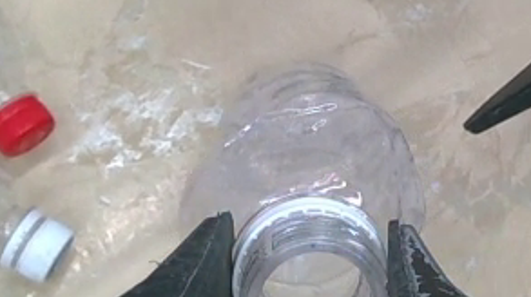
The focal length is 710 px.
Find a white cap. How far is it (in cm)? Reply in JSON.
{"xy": [37, 245], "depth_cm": 33.7}
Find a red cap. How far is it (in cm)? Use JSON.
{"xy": [20, 125], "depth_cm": 35.2}
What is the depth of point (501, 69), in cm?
51.9
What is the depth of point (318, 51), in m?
0.474
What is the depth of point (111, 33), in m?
0.430
